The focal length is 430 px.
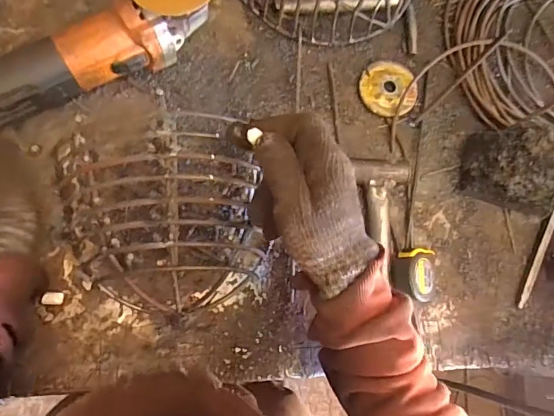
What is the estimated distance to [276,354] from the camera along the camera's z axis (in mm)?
468

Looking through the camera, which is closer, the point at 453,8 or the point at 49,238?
the point at 49,238

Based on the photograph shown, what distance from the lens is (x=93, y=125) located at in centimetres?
49.1

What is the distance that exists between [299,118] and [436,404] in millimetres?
242

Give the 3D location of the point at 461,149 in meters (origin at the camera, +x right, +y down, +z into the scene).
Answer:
(0.229, -0.072, 0.539)

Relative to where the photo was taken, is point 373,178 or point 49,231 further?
point 373,178

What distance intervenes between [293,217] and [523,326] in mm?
358

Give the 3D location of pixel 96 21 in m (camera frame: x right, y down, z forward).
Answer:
(-0.183, -0.189, 0.438)

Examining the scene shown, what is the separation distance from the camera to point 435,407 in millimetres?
323

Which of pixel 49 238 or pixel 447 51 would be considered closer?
pixel 49 238

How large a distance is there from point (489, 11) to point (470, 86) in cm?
10.4

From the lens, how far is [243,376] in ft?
1.497

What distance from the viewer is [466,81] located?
54.6 cm

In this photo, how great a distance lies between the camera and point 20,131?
18.79 inches

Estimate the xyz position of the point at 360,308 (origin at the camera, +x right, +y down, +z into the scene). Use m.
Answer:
(0.064, 0.076, 0.329)

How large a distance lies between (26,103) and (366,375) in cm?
41.9

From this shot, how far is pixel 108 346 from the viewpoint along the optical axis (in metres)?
0.443

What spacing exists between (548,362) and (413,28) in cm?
42.3

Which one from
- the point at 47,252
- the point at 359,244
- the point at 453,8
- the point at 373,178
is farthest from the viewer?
the point at 453,8

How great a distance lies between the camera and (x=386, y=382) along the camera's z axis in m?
0.338

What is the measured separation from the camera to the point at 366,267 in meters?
0.331

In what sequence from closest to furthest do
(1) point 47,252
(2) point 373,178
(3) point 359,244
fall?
(3) point 359,244, (1) point 47,252, (2) point 373,178

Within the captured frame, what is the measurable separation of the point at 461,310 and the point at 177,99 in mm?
416
